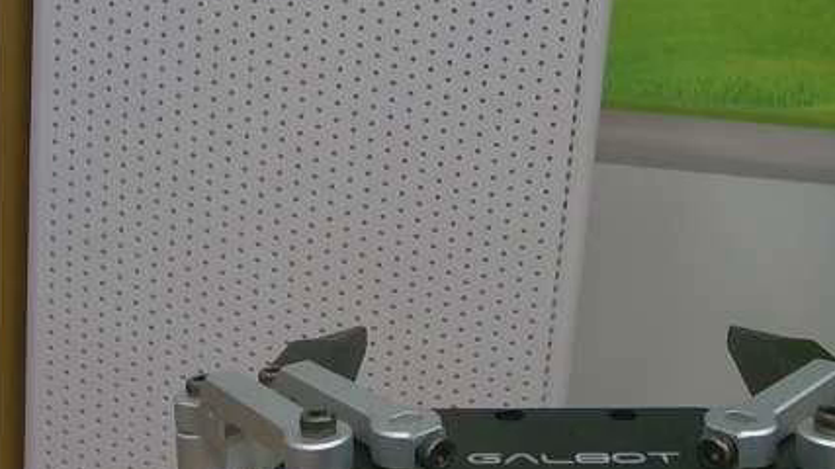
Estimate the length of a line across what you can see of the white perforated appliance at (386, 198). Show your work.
Actual span ~ 53.7 cm
Opposite edges: (32, 195), (586, 200)
Apparent span = sqrt((586 - 32)**2 + (200 - 195)**2) = 554 px
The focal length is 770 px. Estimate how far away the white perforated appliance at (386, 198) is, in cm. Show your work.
Depth = focal length * actual span / apparent span = 770 * 53.7 / 554 = 74.6 cm
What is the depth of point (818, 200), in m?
1.204
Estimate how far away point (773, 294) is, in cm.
122.7
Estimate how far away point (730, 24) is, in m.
1.173
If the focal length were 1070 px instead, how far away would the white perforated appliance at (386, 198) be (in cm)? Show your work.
Depth = focal length * actual span / apparent span = 1070 * 53.7 / 554 = 103.7 cm
